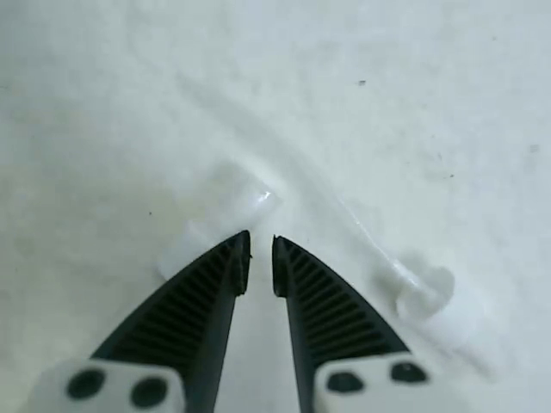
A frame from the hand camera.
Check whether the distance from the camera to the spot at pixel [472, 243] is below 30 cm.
Yes.
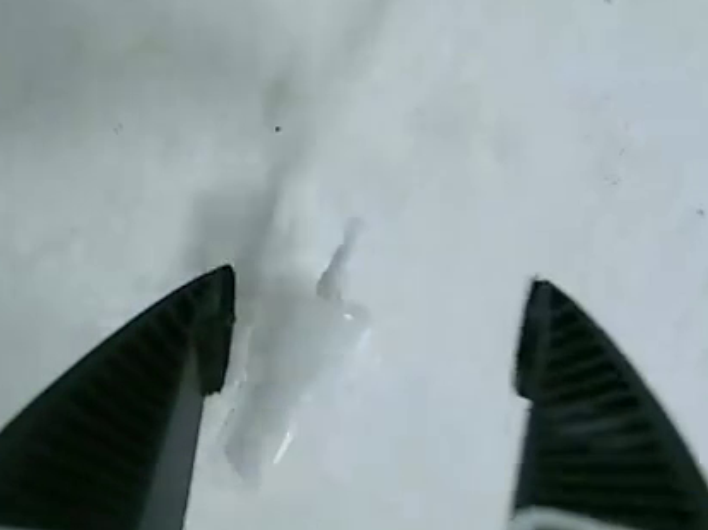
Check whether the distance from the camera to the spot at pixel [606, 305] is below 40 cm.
Yes.
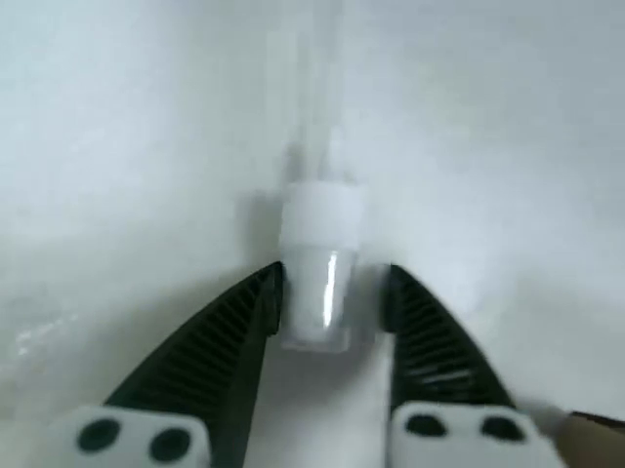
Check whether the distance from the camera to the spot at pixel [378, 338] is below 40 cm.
Yes.
